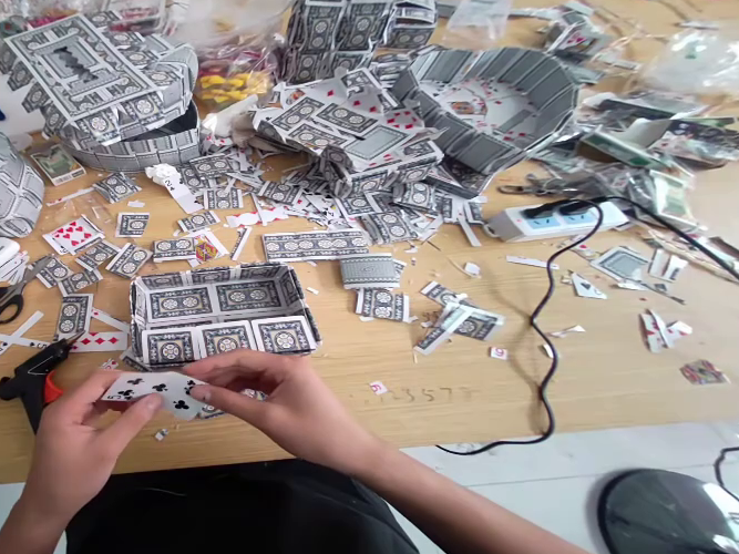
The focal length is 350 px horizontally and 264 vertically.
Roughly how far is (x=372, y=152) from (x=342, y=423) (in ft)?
1.345

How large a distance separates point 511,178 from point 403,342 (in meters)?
0.374

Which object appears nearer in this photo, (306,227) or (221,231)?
(221,231)

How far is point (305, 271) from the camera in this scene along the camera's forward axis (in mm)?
484

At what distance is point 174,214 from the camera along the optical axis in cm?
44.5

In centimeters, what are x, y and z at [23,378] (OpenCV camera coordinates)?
(-34.9, 16.1, 27.6)

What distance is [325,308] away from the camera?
0.473 metres

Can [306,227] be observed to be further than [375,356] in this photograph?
Yes

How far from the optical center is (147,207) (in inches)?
17.08

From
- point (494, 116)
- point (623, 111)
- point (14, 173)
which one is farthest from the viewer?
point (623, 111)

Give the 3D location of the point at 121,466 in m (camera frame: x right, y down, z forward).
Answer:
(-0.229, 0.263, 0.310)

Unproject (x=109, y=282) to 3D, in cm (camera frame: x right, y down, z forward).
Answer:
(-31.0, 1.8, 37.2)

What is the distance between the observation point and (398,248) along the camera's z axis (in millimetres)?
545

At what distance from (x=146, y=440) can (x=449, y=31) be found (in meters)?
1.060

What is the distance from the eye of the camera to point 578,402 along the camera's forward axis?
20.77 inches

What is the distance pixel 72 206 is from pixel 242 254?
281mm

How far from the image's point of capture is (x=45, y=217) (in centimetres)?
36.4

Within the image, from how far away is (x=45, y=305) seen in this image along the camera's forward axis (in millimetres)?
327

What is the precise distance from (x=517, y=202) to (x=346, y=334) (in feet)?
1.213

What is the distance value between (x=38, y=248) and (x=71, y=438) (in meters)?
0.339

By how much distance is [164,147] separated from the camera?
1.372 feet

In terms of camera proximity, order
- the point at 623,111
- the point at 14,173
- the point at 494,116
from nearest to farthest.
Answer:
the point at 14,173, the point at 494,116, the point at 623,111
